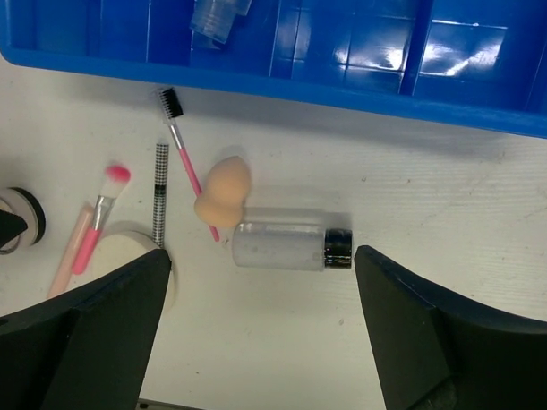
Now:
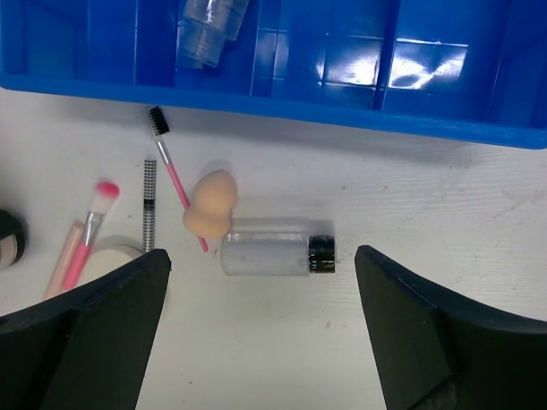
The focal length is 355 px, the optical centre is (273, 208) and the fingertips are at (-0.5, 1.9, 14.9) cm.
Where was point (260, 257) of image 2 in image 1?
[273, 250]
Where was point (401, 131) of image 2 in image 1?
[433, 119]
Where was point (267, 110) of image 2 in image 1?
[285, 93]
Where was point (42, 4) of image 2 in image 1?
out of view
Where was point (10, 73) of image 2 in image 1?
[18, 48]
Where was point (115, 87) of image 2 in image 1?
[127, 64]
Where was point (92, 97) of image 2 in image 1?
[102, 74]
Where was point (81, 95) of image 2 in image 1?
[91, 72]
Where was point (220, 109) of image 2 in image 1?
[236, 91]
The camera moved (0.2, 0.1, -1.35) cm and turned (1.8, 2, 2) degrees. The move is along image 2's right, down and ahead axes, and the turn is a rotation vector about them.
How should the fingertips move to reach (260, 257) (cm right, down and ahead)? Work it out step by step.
Match in image 1: (273, 250)
Lens distortion: small
Without the rotation = (273, 250) rotated by (-1.8, -2, -2) degrees = (262, 262)
Disparity in y = 262 - 257 = 5 px, too small to triangulate
Estimated depth ≈ 27.6 cm
Right of the camera = (x - centre x) · depth / focal length = (260 - 273) · 27.6 / 355 = -1.0 cm
Down from the camera = (y - centre y) · depth / focal length = (257 - 208) · 27.6 / 355 = 3.8 cm
Offset = (right, down, depth) - fingertips = (-1.0, 3.8, 27.6) - (-0.5, 1.9, 14.9) = (-0.5, 1.9, 12.7) cm
If I closed now, would that point be between the fingertips? no
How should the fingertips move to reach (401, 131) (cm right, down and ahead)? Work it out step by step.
Match in image 1: (433, 119)
Lens distortion: small
Without the rotation = (433, 119) rotated by (-1.8, -2, -2) degrees = (414, 127)
Disparity in x = 414 - 401 = 13 px
Pixels from centre = 414 - 273 = 141 px
Depth = (focal length · move right - pixels from centre · move ahead) / disparity = (355 · 0.2 - 141 · (-1.35)) / 13 = (71 - (-190.35)) / 13 = 261.35 / 13 = 20.1 cm
Right of the camera = (x - centre x) · depth / focal length = (401 - 273) · 20.1 / 355 = 7.2 cm
Down from the camera = (y - centre y) · depth / focal length = (131 - 208) · 20.1 / 355 = -4.4 cm
Offset = (right, down, depth) - fingertips = (7.2, -4.4, 20.1) - (-0.5, 1.9, 14.9) = (7.7, -6.3, 5.2) cm
If I closed now, would that point be between the fingertips? no
